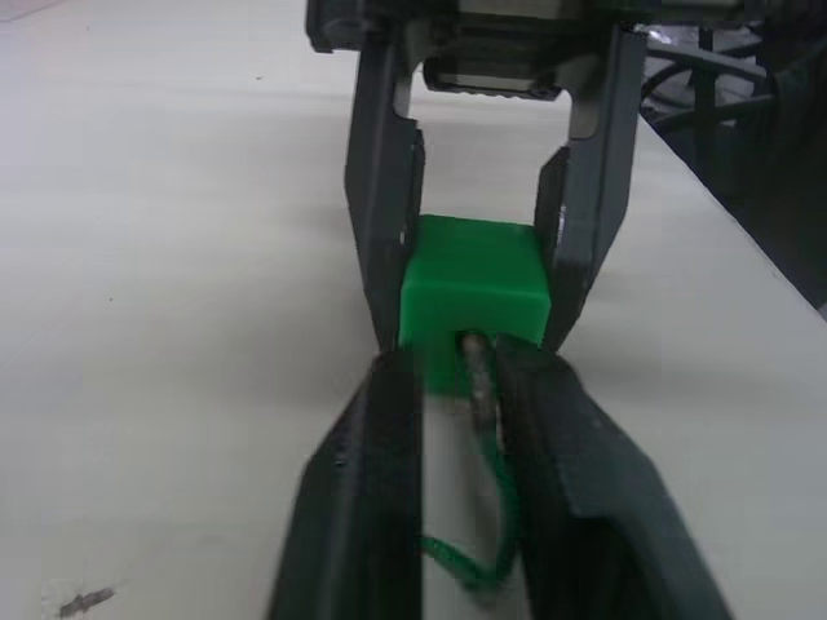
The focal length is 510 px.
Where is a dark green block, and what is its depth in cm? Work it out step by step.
Position in the image: (474, 278)
Edges: (401, 300), (547, 315)
Apparent span = sqrt((547 - 401)^2 + (315 - 300)^2) = 147 px
True span ≈ 2.8 cm
Depth = focal length * true span / apparent span = 510 * 2.8 / 147 = 9.7 cm
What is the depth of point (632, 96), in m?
0.101
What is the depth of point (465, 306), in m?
0.097
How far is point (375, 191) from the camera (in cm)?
10.2
